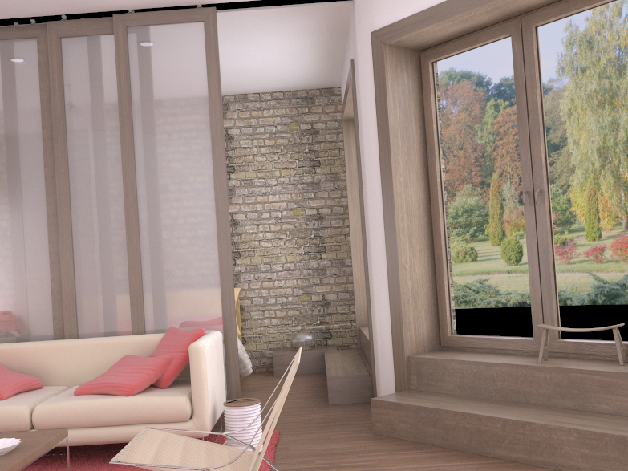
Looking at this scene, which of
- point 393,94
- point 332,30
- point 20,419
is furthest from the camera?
point 332,30

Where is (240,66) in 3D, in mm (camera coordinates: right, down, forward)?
(-747, -1711, 7215)

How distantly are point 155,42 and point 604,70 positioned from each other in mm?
3228

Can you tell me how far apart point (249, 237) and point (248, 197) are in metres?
0.47

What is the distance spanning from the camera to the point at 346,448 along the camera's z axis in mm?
4510

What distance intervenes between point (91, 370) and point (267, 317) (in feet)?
10.8

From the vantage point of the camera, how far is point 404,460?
4.16 meters

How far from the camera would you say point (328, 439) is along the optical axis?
4789 millimetres

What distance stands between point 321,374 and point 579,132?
4.15m

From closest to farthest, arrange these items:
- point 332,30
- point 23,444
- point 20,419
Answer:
point 23,444, point 20,419, point 332,30

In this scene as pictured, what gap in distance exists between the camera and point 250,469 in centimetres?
312

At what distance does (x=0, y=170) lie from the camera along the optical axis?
5558 mm

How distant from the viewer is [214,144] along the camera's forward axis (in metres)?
5.46

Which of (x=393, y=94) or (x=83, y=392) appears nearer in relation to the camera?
(x=83, y=392)

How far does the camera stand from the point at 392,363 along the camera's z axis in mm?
5271

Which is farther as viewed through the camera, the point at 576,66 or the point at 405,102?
the point at 405,102

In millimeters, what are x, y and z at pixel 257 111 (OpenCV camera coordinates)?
(-657, -1453, 8333)

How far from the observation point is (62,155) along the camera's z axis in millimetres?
5504

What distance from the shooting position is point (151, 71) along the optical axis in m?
5.49

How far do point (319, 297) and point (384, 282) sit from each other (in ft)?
9.80

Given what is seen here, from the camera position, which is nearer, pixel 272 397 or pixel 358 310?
pixel 272 397

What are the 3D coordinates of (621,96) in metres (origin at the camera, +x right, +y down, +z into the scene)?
(1.84, -0.83, 4.30)

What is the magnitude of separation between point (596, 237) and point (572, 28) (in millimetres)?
1325
